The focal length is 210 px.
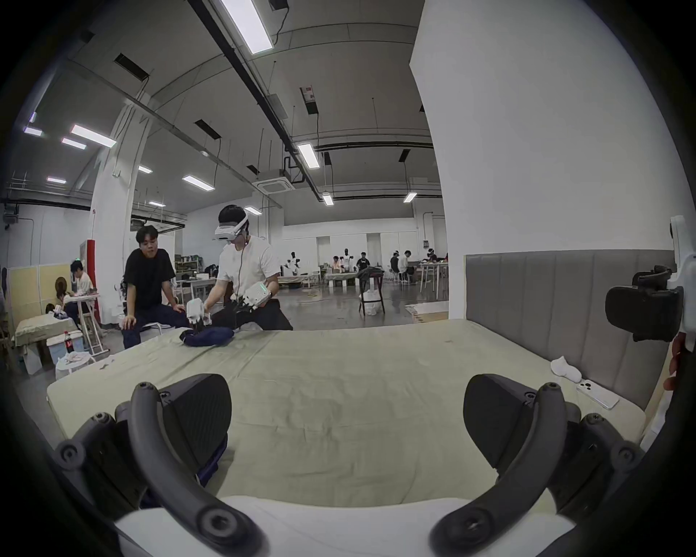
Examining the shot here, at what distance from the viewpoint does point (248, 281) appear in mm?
1323

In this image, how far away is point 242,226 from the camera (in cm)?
119.2

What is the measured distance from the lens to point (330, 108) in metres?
4.523

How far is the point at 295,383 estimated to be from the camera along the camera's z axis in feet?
1.914

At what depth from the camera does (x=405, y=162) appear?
7941 millimetres

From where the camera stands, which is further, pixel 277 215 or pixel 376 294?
pixel 277 215

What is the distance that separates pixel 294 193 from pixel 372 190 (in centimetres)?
368.0

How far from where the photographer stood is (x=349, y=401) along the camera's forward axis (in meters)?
0.485

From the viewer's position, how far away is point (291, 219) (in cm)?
862.1

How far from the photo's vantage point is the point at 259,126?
4.781 m

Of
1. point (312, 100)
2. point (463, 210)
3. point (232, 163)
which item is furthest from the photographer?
point (232, 163)

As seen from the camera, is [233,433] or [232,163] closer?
[233,433]

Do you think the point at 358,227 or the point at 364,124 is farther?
the point at 358,227

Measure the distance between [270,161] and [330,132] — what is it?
9.396ft

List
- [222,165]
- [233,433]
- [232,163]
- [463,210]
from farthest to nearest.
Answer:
[232,163], [222,165], [463,210], [233,433]

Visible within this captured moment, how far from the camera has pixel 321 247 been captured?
852.3cm

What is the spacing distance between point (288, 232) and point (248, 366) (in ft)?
27.960

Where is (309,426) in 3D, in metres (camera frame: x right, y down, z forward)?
(-0.089, 0.338, 0.392)

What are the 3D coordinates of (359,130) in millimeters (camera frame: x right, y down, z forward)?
(361, -4818, 5564)

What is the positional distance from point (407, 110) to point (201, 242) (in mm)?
10834

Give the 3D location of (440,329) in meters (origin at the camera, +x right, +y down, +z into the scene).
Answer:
(0.486, 0.261, 0.993)

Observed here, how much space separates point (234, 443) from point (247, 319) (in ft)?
3.813

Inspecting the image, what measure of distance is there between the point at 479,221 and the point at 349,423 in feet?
4.112
